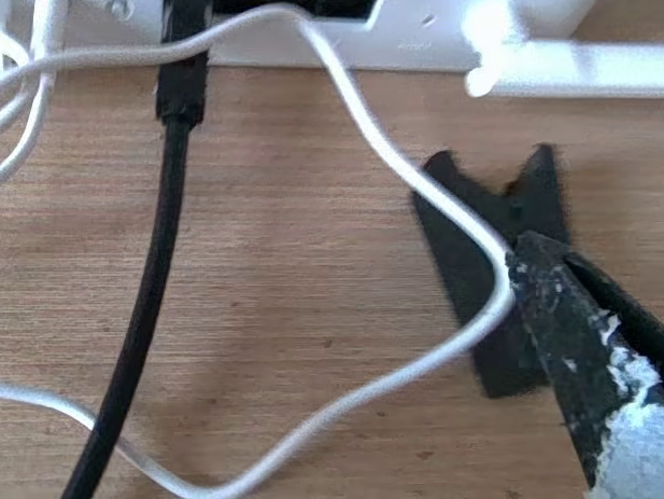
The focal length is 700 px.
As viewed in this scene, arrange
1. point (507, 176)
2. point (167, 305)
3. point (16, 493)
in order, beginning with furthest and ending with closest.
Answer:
point (507, 176), point (167, 305), point (16, 493)

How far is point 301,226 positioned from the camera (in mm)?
199

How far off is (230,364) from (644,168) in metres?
0.14

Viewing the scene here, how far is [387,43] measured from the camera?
8.66 inches

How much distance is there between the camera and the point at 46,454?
0.15 m

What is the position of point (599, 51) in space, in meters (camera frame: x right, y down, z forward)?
(0.075, -0.057, 0.223)

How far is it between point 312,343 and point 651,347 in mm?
100

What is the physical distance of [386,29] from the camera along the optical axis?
215 millimetres

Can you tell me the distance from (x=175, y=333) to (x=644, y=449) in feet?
0.38

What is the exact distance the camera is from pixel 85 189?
187mm

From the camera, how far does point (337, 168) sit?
0.21m

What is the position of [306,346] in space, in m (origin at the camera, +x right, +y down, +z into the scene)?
(-0.008, 0.025, 0.182)

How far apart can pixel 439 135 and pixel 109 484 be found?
0.14 m

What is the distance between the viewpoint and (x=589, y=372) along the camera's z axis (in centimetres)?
9.8

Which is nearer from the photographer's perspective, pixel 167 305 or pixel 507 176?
pixel 167 305

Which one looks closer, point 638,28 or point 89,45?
point 89,45

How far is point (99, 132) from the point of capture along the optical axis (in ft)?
0.65

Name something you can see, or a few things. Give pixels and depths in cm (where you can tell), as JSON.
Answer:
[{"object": "black clip", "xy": [488, 208], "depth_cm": 19.7}, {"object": "black ethernet cable", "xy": [153, 276]}]
